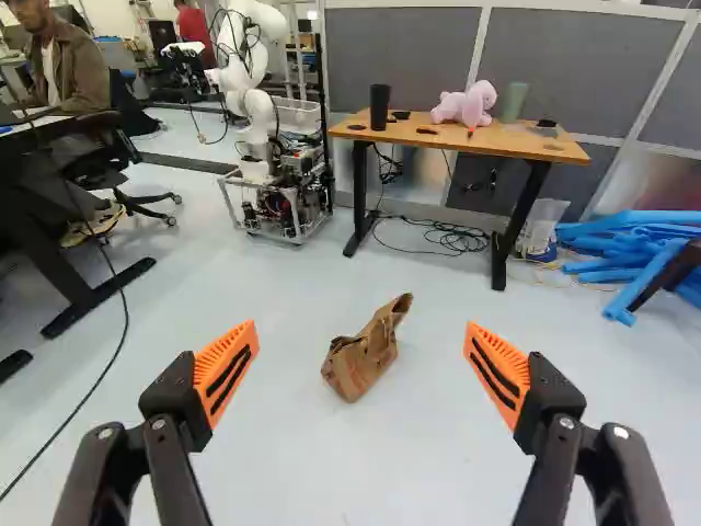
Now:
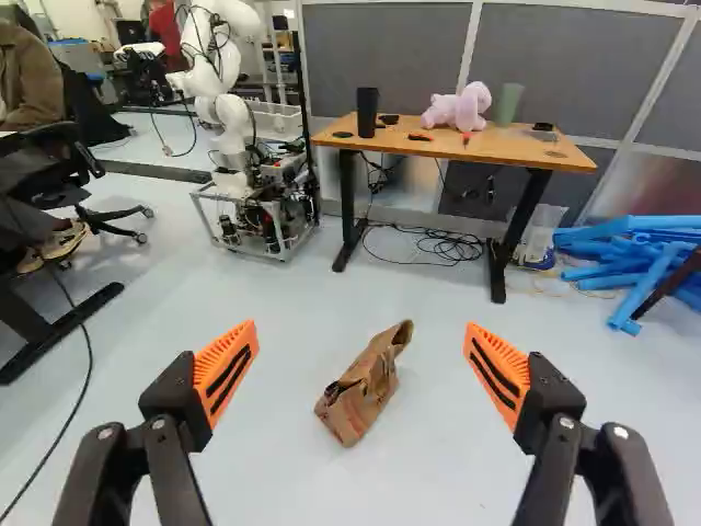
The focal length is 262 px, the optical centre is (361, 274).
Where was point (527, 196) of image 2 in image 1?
[527, 189]
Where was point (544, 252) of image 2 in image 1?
[546, 245]
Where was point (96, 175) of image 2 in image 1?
[134, 161]
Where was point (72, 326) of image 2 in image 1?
[112, 291]
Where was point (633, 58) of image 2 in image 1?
[635, 59]
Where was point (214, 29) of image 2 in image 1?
[246, 30]
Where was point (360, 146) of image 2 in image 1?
[372, 137]
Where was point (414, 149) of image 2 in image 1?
[420, 141]
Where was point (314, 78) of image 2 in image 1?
[333, 76]
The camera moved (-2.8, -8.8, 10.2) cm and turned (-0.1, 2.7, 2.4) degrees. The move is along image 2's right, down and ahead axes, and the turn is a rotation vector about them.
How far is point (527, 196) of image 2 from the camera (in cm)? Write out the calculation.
Match in image 1: (527, 189)
Lens distortion: small
With the camera's turn undone = (527, 189) rotated by (0.1, -2.7, -2.4) degrees = (507, 184)
Parallax in x = 507 - 527 = -20 px
Pixels from centre = 507 - 361 = 146 px
Depth = (focal length · move right - pixels from centre · move ahead) / parallax = (262 · (-2.8) - 146 · 10.2) / (-20) = (-733.6 - 1489.2) / (-20) = -2222.8 / (-20) = 111.1 cm
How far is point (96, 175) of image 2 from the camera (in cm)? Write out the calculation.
Match in image 1: (134, 161)
Lens distortion: too large to triangulate
Estimated depth ≈ 131.5 cm
